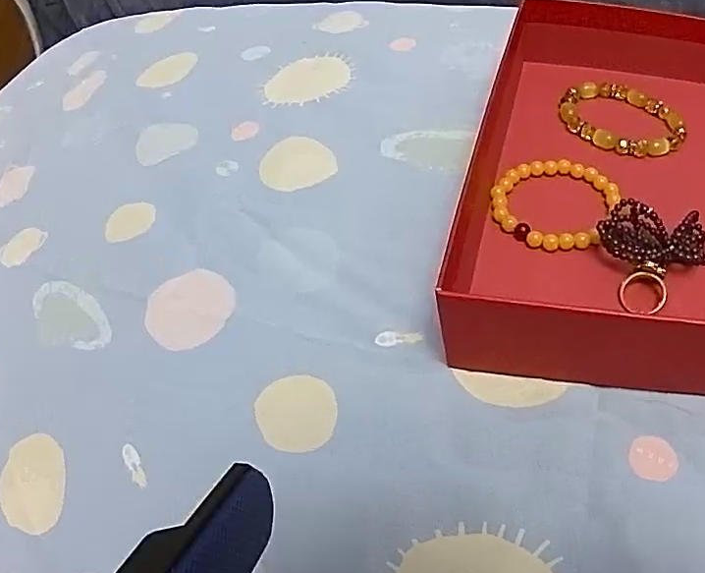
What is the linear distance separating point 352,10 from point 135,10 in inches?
27.30

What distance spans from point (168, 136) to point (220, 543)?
1.104ft

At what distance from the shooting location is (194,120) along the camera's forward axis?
390 millimetres

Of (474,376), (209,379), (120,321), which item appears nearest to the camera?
(474,376)

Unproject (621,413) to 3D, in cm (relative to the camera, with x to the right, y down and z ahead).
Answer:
(9.9, 4.9, 20.8)

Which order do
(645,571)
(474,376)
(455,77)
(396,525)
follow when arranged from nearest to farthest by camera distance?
(645,571)
(396,525)
(474,376)
(455,77)

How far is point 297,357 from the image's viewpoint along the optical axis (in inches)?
9.99

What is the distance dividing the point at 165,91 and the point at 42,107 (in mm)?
137

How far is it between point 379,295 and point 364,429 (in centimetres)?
6.5

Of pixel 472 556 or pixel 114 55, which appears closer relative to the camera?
pixel 472 556

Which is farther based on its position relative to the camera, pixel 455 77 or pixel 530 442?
pixel 455 77

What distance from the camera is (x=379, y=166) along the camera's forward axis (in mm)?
322

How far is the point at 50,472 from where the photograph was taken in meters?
0.24

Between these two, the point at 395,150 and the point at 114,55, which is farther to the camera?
the point at 114,55

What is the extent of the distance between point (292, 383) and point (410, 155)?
0.479ft

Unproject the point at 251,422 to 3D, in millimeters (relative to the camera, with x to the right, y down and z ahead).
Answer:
(-42, 54, 239)

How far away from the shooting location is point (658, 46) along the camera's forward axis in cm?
32.3

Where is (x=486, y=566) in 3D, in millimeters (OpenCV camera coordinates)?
(41, 95, 185)

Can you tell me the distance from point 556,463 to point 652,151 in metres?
0.19

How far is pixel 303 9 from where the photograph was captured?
18.85 inches

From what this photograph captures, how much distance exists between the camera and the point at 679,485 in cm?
18.5

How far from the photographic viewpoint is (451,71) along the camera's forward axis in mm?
375

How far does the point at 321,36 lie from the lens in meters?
0.44
